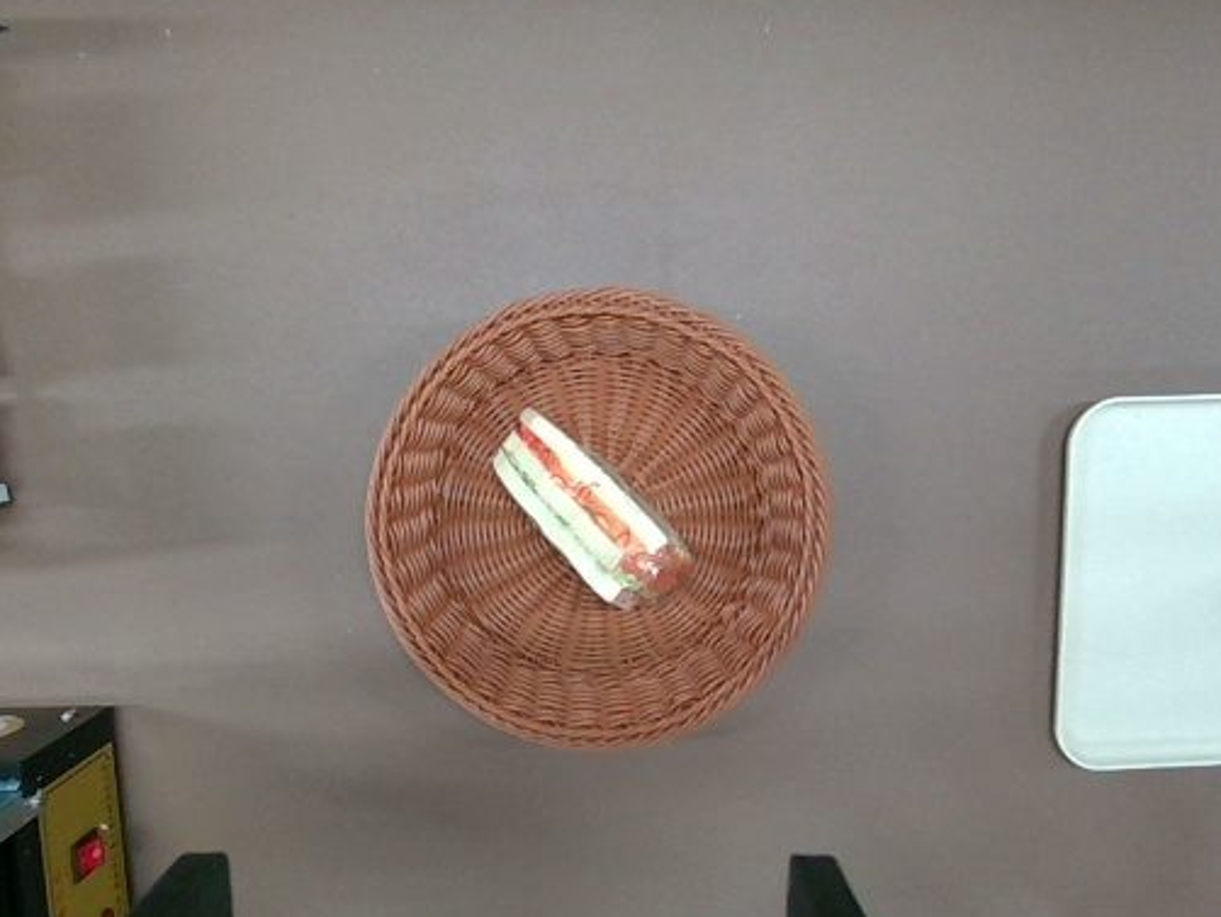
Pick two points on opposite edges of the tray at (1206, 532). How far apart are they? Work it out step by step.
Actual size ≈ 25.5 cm
Edges: (1206, 395), (1206, 764)
Apparent size = 764 - 395 = 369 px
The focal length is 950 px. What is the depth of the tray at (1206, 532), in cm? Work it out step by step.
Depth = focal length * actual size / apparent size = 950 * 25.5 / 369 = 65.7 cm
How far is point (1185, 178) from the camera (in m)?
0.59
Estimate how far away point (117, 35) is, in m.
0.57
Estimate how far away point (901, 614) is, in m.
0.64
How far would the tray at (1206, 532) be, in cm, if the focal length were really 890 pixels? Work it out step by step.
Depth = focal length * actual size / apparent size = 890 * 25.5 / 369 = 61.5 cm
